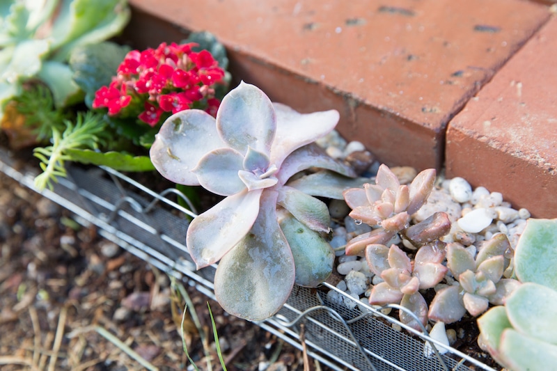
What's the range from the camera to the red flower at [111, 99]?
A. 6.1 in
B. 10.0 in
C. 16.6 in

C.

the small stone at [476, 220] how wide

0.4 in

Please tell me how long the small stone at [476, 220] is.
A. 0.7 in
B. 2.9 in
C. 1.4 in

A.

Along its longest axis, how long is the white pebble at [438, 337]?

0.7 in

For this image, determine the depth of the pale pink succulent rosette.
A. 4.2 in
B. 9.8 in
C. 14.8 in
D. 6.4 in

C.

